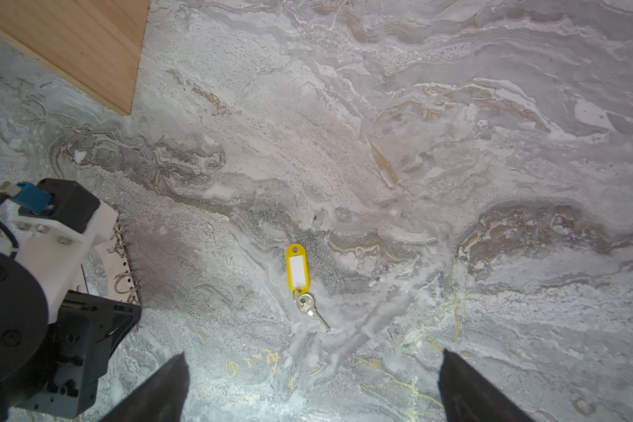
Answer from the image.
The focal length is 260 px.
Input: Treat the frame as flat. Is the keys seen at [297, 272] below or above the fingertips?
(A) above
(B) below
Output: (A)
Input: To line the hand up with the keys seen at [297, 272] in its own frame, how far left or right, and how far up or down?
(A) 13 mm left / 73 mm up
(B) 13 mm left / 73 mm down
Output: (B)
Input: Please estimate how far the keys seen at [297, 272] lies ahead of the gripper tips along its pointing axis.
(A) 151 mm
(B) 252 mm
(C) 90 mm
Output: (A)
